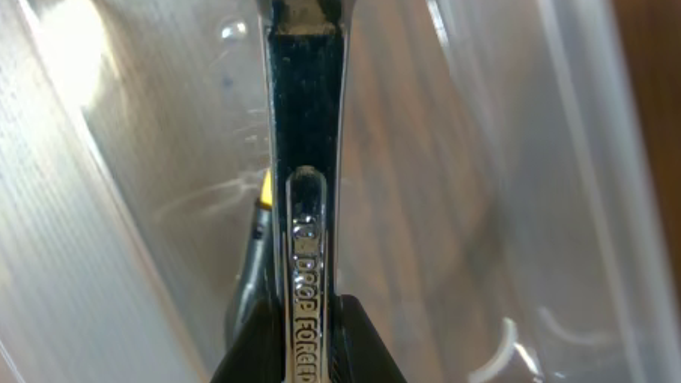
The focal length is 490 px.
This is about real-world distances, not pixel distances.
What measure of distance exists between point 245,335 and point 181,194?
0.505ft

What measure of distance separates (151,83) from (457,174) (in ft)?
0.46

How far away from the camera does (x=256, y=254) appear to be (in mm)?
225

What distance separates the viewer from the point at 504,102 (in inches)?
8.25

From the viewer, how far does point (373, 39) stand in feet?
0.66

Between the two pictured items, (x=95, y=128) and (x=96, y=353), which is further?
(x=96, y=353)

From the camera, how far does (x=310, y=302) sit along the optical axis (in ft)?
0.29

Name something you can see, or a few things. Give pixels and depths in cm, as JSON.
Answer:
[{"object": "polished steel wrench", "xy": [305, 116], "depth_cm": 7.1}]

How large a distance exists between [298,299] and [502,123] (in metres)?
0.15

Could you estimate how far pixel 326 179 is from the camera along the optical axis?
77mm

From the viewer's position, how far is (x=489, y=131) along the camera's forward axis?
21.3 cm

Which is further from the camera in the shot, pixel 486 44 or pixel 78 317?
pixel 78 317

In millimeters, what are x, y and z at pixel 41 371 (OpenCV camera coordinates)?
(-156, 94, 247)

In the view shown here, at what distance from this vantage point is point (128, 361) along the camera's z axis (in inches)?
9.67

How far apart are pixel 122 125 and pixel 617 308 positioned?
0.795 ft

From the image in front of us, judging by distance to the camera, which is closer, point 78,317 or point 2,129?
point 2,129

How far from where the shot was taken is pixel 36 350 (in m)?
0.24

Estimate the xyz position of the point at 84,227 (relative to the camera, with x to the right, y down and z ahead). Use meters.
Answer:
(-0.121, 0.017, 0.222)
